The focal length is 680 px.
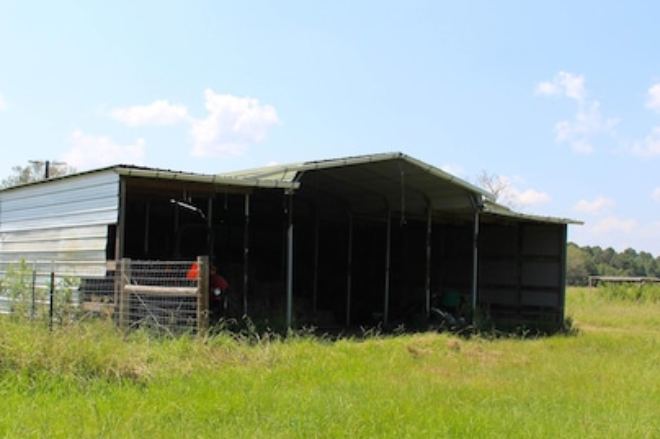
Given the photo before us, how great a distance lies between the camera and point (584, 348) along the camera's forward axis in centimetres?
1208

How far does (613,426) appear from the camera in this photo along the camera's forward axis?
220 inches

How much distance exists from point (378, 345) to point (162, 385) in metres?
5.00

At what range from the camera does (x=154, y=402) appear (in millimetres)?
6047

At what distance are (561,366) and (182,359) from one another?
17.2 feet

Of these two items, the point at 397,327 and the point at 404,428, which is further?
the point at 397,327

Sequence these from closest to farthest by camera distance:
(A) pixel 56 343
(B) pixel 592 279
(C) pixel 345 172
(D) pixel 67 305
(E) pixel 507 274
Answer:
(A) pixel 56 343 < (D) pixel 67 305 < (C) pixel 345 172 < (E) pixel 507 274 < (B) pixel 592 279

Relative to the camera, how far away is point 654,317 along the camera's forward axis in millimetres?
20567

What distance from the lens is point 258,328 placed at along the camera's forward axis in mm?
11898

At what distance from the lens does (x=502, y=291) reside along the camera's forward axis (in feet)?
59.7

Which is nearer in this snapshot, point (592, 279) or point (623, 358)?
point (623, 358)

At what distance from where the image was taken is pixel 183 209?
17.0 meters

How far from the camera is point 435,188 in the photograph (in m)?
15.1

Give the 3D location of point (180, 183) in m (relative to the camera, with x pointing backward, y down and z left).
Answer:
(-11.65, -0.60, 2.53)

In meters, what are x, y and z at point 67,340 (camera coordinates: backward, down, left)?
(-7.07, 1.26, 2.71)

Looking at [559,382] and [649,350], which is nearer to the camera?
[559,382]

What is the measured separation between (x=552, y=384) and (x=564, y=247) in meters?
9.71

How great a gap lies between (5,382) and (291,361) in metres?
3.76

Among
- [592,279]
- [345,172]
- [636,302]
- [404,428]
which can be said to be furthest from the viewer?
[592,279]

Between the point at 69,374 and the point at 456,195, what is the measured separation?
10.2 meters

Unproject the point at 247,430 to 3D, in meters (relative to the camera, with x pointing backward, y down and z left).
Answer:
(-5.26, 1.65, 0.64)

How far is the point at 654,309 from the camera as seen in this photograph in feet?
81.6

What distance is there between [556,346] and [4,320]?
361 inches
